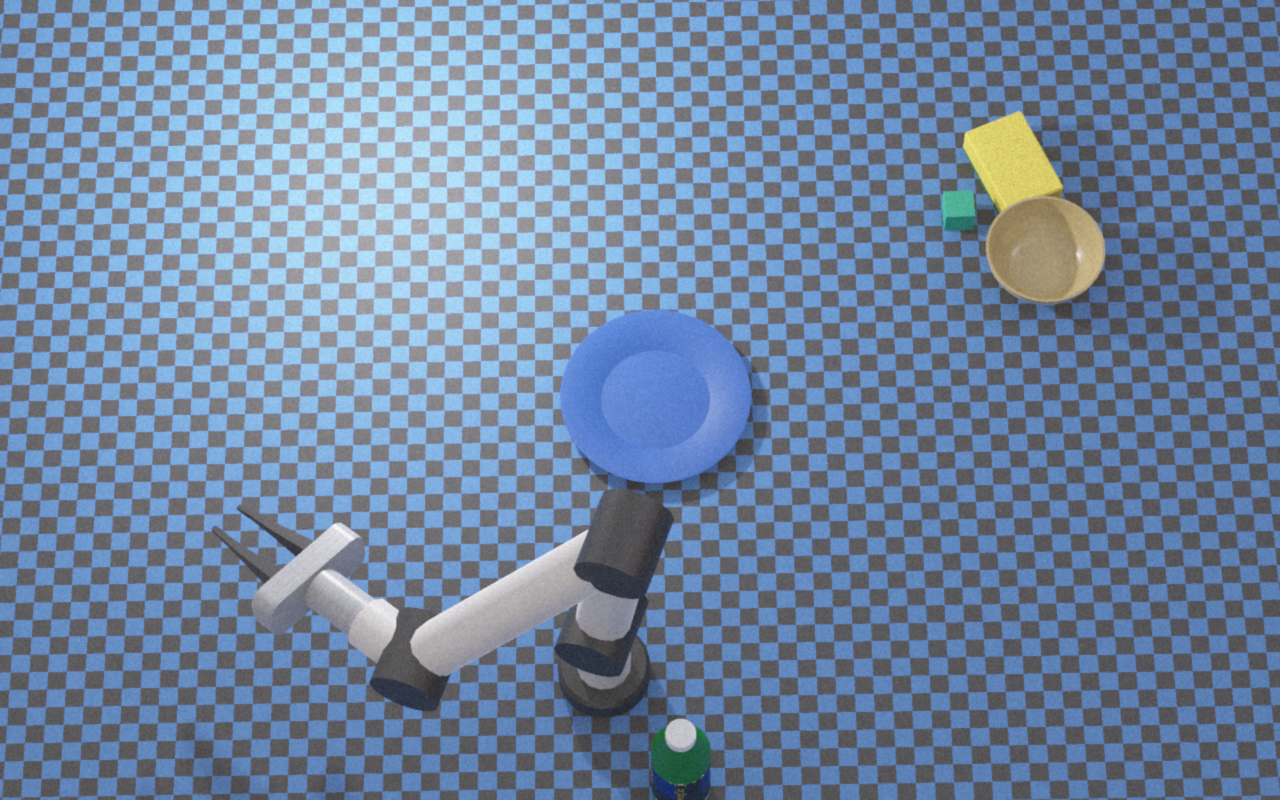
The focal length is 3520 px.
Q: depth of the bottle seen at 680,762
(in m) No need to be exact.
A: About 3.5 metres.
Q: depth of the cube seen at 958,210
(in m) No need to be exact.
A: About 3.9 metres.
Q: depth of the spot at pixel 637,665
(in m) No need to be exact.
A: About 3.6 metres.
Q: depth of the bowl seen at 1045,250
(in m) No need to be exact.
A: About 3.9 metres.
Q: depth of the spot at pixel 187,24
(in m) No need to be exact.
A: About 4.0 metres.
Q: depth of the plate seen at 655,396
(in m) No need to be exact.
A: About 3.8 metres.
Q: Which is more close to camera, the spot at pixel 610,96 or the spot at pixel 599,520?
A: The spot at pixel 599,520.
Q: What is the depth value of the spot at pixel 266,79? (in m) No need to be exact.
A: About 4.0 metres.
